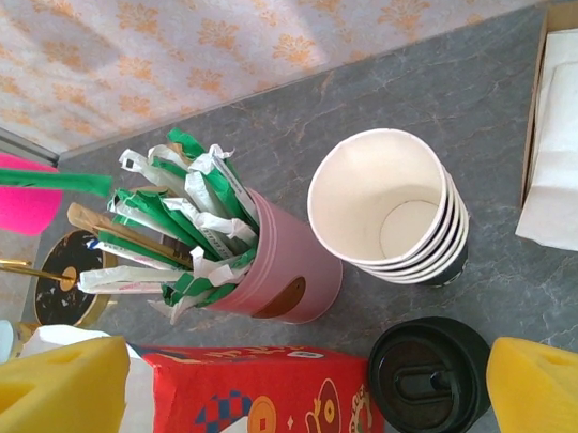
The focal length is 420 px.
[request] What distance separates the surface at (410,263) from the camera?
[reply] 9.8 inches
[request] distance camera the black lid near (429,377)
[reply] 11.9 inches
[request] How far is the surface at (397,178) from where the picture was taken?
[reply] 12.0 inches
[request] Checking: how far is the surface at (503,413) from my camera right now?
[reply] 3.4 inches
